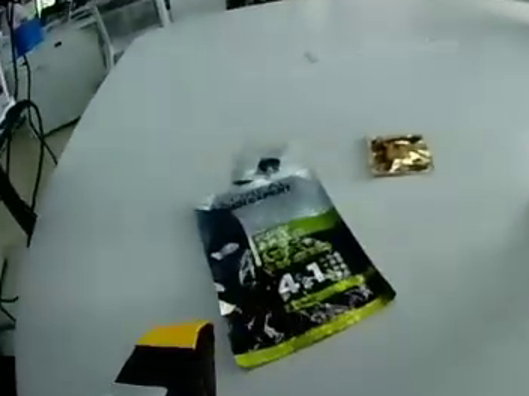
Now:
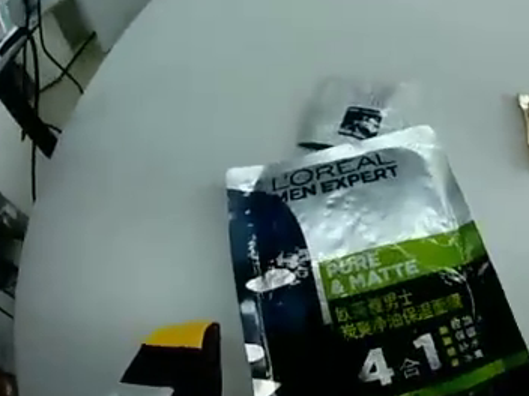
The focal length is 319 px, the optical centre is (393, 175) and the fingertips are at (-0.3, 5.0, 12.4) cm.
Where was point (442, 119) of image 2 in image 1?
[316, 159]
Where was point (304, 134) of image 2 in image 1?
[236, 176]
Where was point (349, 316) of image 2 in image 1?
[270, 259]
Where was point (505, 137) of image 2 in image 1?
[355, 162]
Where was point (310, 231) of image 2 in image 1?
[245, 222]
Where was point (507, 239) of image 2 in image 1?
[355, 215]
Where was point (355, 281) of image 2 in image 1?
[271, 242]
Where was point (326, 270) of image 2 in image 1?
[255, 239]
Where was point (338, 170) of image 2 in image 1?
[257, 192]
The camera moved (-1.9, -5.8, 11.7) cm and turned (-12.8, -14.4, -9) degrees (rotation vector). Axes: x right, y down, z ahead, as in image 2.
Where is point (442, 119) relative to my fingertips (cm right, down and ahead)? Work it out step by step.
In image 1: (316, 159)
Lens distortion: small
Without the rotation = (316, 159) rotated by (12.8, 14.4, 9) degrees = (405, 81)
Parallax in y = 81 − 119 = -38 px
Pixels from centre = 81 − 175 = -94 px
Depth = (focal length × move down − pixels from centre × move ahead) / parallax = (319 × (-5.8) − (-94) × 11.7) / (-38) = (-1850.2 − (-1099.8)) / (-38) = -750.4 / (-38) = 19.7 cm
Right of the camera = (x − centre x) × depth / focal length = (442 − 393) × 19.7 / 319 = 3.0 cm
Down from the camera = (y − centre y) × depth / focal length = (119 − 175) × 19.7 / 319 = -3.5 cm
Offset = (right, down, depth) − fingertips = (3.0, -3.5, 19.7) − (-0.3, 5.0, 12.4) = (3.3, -8.5, 7.3) cm
Between the fingers? no
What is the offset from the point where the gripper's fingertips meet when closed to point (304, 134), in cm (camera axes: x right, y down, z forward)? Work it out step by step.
In image 1: (236, 176)
Lens distortion: large, but it has little effect on this depth
Without the rotation = (236, 176) rotated by (12.8, 14.4, 9) degrees = (330, 89)
Parallax in y = 89 − 134 = -45 px
Pixels from centre = 89 − 175 = -86 px
Depth = (focal length × move down − pixels from centre × move ahead) / parallax = (319 × (-5.8) − (-86) × 11.7) / (-45) = (-1850.2 − (-1006.2)) / (-45) = -844 / (-45) = 18.8 cm
Right of the camera ≈ -5.4 cm
Down from the camera ≈ -2.5 cm
Offset = (right, down, depth) − fingertips = (-5.4, -2.5, 18.8) − (-0.3, 5.0, 12.4) = (-5.1, -7.5, 6.4) cm
Between the fingers? no
